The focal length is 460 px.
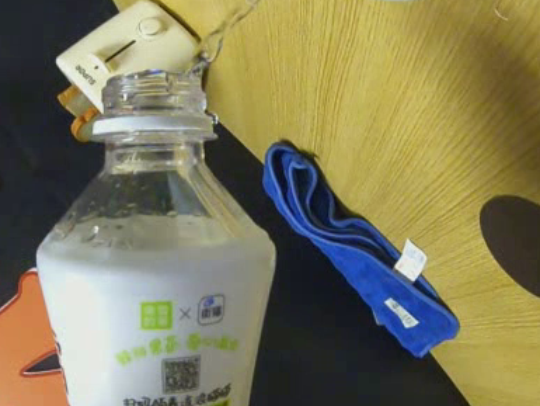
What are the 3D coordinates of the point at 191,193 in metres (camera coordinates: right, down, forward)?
(-0.017, -0.003, 0.096)

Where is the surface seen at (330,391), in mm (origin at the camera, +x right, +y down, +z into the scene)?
(93, 279, 553)

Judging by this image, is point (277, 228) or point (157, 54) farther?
point (277, 228)

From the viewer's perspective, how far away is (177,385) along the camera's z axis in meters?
0.085

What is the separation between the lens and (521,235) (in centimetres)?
26.5

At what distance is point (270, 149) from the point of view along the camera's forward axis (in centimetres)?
54.8

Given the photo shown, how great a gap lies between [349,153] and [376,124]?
0.079 meters

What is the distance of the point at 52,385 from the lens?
0.505 meters

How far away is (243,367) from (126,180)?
55mm

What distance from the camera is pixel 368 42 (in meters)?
0.266

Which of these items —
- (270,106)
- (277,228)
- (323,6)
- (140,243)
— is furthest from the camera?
(277,228)

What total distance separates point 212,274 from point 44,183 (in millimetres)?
609

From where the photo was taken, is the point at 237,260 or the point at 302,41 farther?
the point at 302,41

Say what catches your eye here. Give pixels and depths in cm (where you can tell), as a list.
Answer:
- clear water bottle (156,305)
- coaster (532,249): 26.1 cm

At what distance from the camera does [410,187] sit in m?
0.357

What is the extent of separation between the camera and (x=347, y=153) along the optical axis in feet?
1.367

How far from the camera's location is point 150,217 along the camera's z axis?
89 millimetres

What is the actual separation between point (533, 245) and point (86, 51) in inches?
19.34
